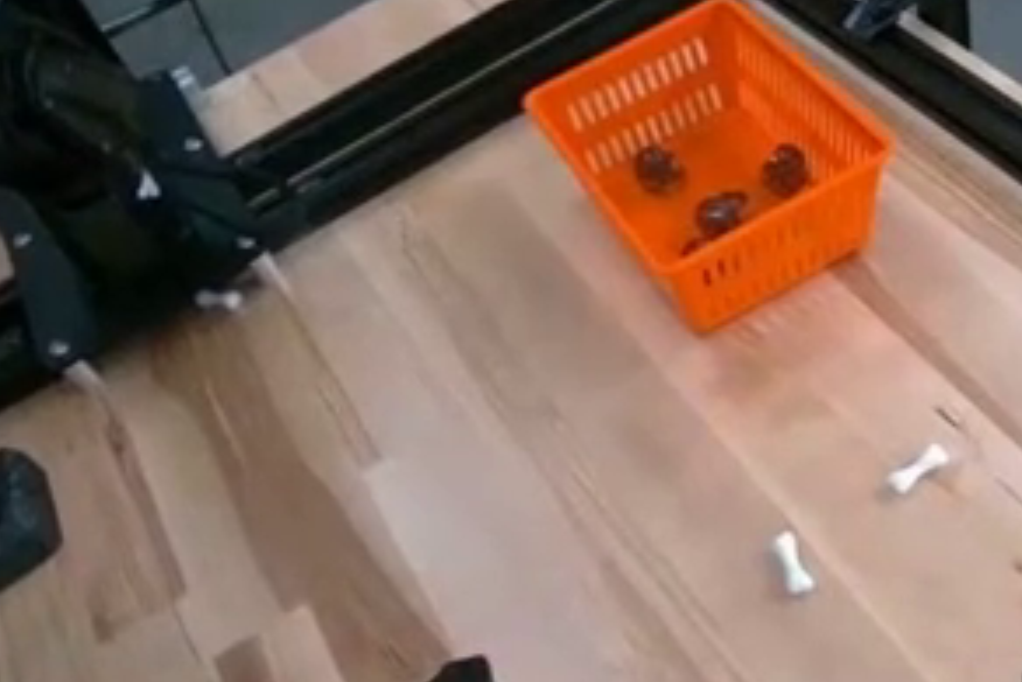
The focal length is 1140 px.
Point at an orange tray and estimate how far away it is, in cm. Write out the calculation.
Pixel: (701, 89)
Edges: (616, 229), (820, 75)
Size in the image = √((820 - 616)² + (229 - 75)²) = 256 px
Real size ≈ 12.0 cm
Depth = focal length · real size / size in the image = 1140 · 12.0 / 256 = 53.4 cm
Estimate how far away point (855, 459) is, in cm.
44.9
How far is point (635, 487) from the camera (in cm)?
46.6
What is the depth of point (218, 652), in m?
0.466
